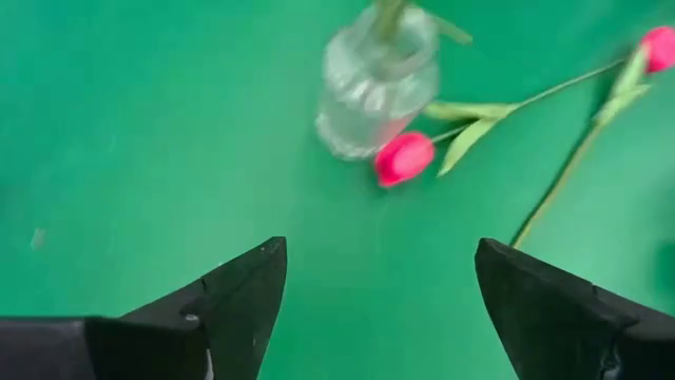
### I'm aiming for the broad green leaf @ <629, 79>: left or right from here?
right

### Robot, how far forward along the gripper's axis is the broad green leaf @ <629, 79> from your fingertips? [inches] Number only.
10.1

